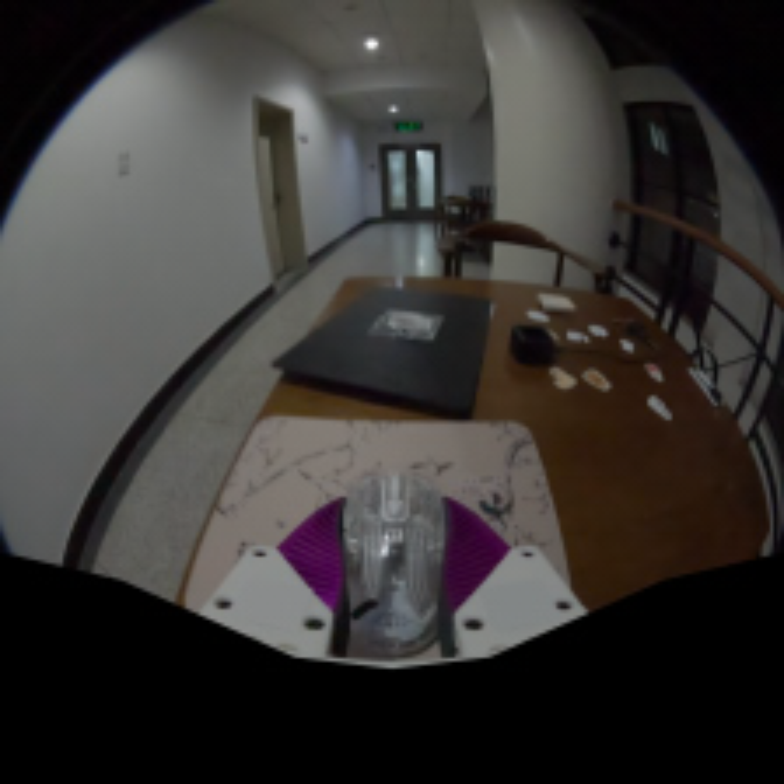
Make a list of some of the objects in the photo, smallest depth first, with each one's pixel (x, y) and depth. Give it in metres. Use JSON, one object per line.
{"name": "marble pattern mat", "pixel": [288, 467], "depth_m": 0.242}
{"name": "small white sticker", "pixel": [561, 379], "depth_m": 0.328}
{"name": "small white sticker", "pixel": [593, 376], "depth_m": 0.332}
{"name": "black laptop", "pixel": [393, 344], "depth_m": 0.373}
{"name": "wooden chair", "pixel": [488, 229], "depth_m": 1.113}

